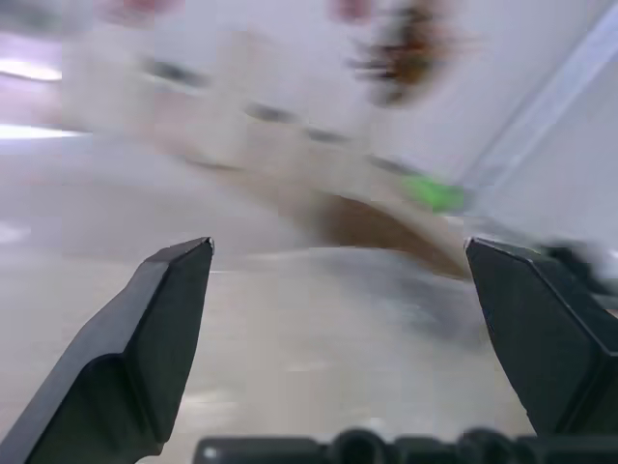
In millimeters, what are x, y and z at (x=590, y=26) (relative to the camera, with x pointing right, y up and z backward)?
(582, 430, -777)

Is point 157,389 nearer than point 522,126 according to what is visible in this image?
Yes

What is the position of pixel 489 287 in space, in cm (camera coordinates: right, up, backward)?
(4.4, -1.3, -9.2)

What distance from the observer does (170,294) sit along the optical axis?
7.3 cm

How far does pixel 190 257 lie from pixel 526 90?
97.3 centimetres

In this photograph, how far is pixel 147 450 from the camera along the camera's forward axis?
69 millimetres

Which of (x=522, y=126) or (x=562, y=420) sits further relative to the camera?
(x=522, y=126)

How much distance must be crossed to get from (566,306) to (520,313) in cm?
1.1

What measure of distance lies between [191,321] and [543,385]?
0.237ft

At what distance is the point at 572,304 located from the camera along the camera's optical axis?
67 mm

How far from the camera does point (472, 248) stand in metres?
0.104

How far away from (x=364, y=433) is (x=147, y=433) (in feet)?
0.129

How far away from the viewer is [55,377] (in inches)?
2.22

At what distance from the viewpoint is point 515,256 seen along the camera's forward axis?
0.083 meters

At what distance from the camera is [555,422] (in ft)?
0.217

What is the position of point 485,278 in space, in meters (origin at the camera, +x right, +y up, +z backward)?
(0.044, -0.011, -0.094)

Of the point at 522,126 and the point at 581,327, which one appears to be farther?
the point at 522,126

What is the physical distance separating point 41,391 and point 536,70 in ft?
3.338

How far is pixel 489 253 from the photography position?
9.5 cm

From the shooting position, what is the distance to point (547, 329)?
0.228ft
